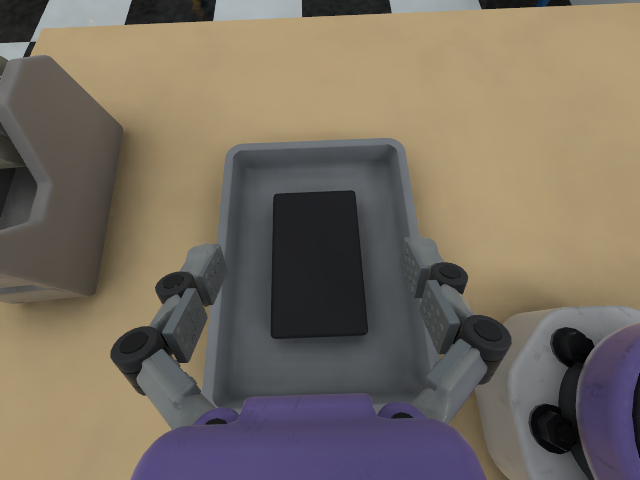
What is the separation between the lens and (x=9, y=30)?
156.0cm

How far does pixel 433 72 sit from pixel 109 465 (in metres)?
0.484

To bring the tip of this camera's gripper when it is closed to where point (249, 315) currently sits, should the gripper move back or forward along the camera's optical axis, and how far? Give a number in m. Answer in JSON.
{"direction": "forward", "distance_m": 0.105}

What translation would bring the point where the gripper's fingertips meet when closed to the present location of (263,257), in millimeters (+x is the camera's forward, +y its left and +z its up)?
(122, 48, -9)

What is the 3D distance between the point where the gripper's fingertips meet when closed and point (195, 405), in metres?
0.075

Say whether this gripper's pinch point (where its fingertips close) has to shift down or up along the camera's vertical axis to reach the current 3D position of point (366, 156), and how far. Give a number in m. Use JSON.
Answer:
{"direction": "up", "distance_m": 0.089}

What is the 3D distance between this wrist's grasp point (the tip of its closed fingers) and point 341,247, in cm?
10.3

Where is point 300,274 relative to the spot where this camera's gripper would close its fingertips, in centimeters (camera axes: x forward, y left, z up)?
(9.4, 1.2, -2.1)

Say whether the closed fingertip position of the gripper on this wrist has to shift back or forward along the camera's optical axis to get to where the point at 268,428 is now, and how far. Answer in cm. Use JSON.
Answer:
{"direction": "back", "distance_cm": 7.7}

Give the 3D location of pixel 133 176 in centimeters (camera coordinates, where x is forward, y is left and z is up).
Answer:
(28.9, 19.4, 6.6)

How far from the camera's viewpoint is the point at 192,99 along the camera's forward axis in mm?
323

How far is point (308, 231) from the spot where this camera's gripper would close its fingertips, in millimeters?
107

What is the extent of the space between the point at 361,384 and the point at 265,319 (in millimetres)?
92

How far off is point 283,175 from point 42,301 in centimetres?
24.4

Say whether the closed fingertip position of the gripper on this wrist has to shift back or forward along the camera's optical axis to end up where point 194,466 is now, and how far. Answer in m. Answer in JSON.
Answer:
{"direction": "back", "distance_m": 0.083}

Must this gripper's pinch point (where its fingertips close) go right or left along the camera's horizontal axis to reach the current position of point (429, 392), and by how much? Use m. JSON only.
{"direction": "right", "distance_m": 0.032}

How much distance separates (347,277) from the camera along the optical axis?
0.729ft

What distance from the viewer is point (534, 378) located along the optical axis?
0.178 m

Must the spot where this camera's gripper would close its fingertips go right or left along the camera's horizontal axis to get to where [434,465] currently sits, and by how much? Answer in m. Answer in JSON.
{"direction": "right", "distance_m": 0.022}

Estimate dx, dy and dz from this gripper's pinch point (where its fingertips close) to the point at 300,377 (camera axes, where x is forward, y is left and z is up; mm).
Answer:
(88, 12, -102)
